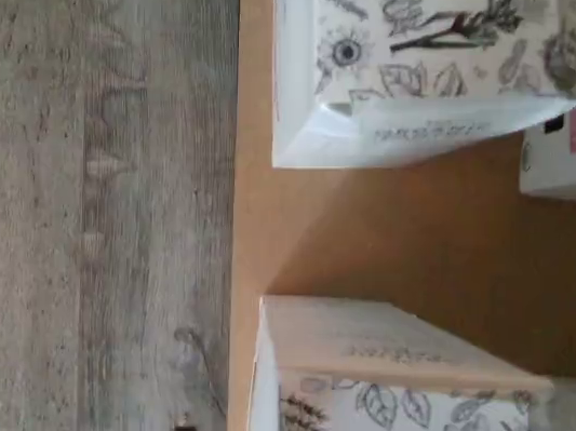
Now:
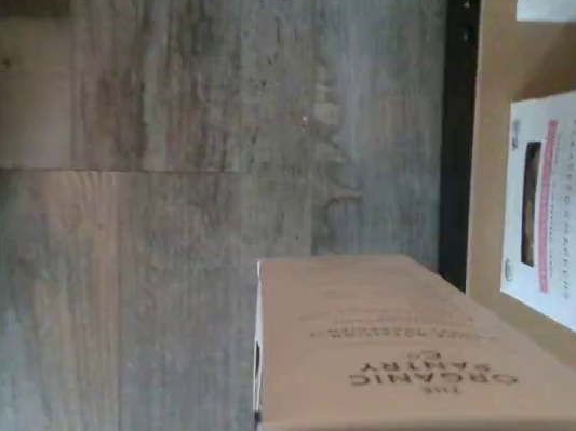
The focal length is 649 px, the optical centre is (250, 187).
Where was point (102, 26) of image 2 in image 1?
out of view
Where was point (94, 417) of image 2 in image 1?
out of view
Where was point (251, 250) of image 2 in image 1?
[7, 149]
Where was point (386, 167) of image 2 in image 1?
[174, 54]
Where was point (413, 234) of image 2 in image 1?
[208, 134]
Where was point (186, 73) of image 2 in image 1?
out of view
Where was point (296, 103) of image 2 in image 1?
out of view
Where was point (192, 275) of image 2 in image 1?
out of view
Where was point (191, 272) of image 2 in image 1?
out of view
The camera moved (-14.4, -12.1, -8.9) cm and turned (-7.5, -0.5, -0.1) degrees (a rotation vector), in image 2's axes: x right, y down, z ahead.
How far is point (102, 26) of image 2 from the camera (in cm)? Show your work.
In image 1: out of view, so can't triangulate
Depth by eye: about 46.7 cm
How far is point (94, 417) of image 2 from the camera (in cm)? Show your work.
In image 1: out of view, so can't triangulate
Depth by eye: about 48.7 cm
